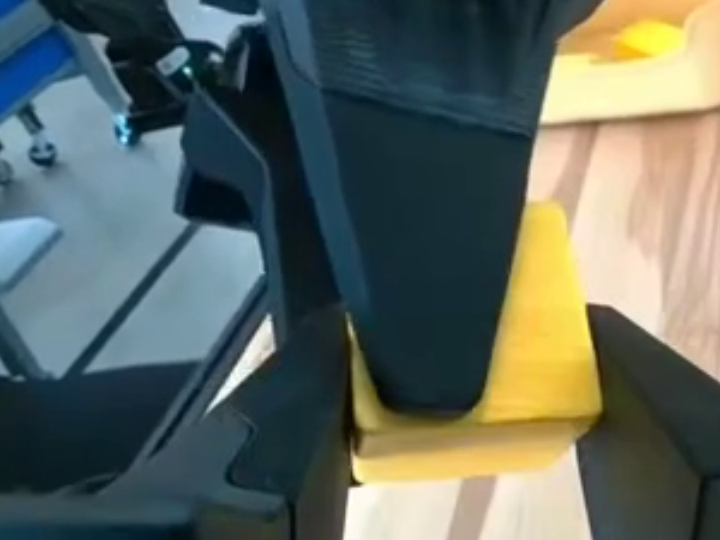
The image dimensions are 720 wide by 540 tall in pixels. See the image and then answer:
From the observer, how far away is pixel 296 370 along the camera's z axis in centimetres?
8.5

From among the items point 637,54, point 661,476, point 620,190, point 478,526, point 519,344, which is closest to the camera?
point 661,476

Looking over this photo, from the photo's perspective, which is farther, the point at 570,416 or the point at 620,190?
the point at 620,190

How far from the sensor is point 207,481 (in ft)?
0.204

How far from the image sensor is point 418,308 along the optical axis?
3.44 inches

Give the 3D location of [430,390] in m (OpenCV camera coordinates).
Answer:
(0.008, 0.013, 0.087)

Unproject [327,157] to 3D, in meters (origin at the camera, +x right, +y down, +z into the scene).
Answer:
(-0.004, -0.013, 0.090)

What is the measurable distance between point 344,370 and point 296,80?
3.6 centimetres

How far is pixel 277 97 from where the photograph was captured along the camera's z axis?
15.6 centimetres

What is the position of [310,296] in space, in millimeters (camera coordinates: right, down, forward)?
(-8, 4, 132)

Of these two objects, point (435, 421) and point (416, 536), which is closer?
point (435, 421)

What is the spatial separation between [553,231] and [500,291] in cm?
1.4

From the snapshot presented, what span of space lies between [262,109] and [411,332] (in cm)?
8.0

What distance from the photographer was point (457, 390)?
0.285ft

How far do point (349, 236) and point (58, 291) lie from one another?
191.0cm

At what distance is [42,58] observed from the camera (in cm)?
227.3

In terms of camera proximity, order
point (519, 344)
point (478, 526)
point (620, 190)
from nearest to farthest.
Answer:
point (519, 344) < point (478, 526) < point (620, 190)

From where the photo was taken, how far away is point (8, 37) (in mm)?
2182

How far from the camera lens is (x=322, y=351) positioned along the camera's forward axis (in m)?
0.091

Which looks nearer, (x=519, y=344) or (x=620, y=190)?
(x=519, y=344)

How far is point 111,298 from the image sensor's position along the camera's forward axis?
5.670 feet

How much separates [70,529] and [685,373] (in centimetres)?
6.8
